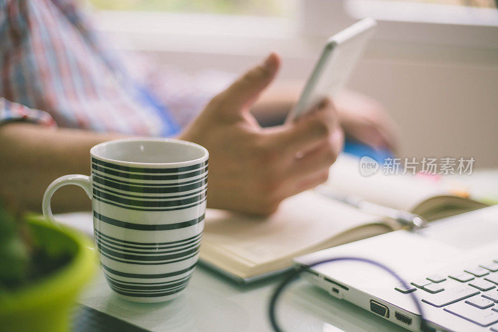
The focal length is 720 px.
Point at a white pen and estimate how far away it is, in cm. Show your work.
Position in the image: (375, 208)
Opposite edges: (315, 189), (428, 225)
Size in pixels = √((428 − 315)² + (225 − 189)²) = 119 px
Physical size ≈ 10.8 cm
Distance = focal length × physical size ÷ size in pixels = 720 × 10.8 ÷ 119 = 65.3 cm
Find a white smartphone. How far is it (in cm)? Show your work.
Position in the image: (333, 66)
Opposite edges: (291, 121), (369, 17)
Size in pixels = √((369 − 291)² + (121 − 17)²) = 130 px
Physical size ≈ 11.6 cm
Distance = focal length × physical size ÷ size in pixels = 720 × 11.6 ÷ 130 = 64.2 cm
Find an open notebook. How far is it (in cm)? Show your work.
Position in the image: (320, 220)
Opposite edges: (200, 253), (457, 185)
Size in pixels = √((457 − 200)² + (253 − 185)²) = 266 px
Physical size ≈ 22.6 cm
Distance = focal length × physical size ÷ size in pixels = 720 × 22.6 ÷ 266 = 61.2 cm
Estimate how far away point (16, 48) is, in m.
0.761
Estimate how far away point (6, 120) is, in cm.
63.5
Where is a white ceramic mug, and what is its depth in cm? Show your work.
Position in the image: (145, 213)
Opposite edges: (137, 138), (154, 301)
Size in pixels = √((154 − 137)² + (301 − 138)²) = 164 px
Physical size ≈ 10.9 cm
Distance = focal length × physical size ÷ size in pixels = 720 × 10.9 ÷ 164 = 47.9 cm
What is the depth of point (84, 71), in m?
0.825
